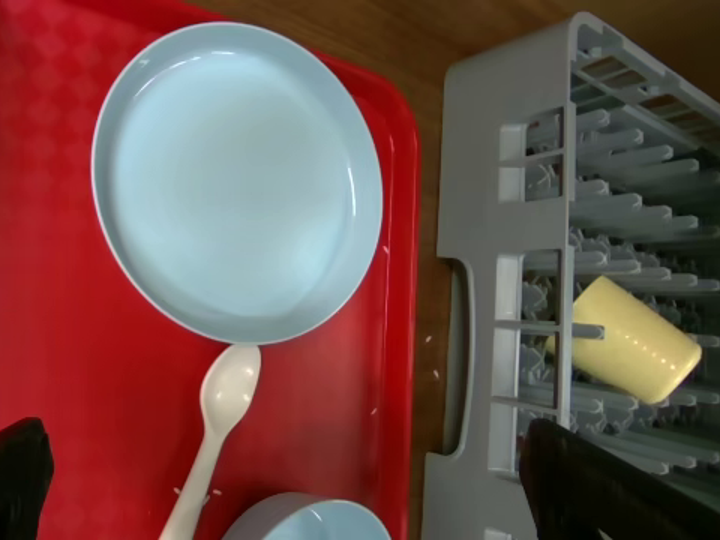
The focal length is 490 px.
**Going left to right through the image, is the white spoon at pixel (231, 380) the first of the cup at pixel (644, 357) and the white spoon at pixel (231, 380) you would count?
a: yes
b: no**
a: yes

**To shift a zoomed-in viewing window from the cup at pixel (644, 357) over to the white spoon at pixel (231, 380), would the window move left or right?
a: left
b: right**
a: left

